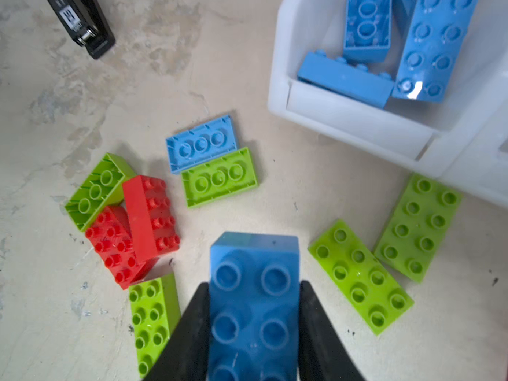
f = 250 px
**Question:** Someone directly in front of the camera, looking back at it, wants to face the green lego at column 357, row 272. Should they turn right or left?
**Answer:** Left.

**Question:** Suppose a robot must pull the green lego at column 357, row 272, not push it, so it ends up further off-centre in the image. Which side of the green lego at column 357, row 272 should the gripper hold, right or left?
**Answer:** Right.

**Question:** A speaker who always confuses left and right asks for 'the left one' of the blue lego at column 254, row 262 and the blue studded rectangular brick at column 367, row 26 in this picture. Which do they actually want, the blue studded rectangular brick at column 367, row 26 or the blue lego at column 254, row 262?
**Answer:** The blue studded rectangular brick.

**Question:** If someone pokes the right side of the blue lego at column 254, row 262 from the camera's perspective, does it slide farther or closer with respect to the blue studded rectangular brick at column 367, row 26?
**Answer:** Farther.

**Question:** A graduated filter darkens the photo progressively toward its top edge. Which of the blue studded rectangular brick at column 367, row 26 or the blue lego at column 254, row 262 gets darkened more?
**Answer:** The blue studded rectangular brick.

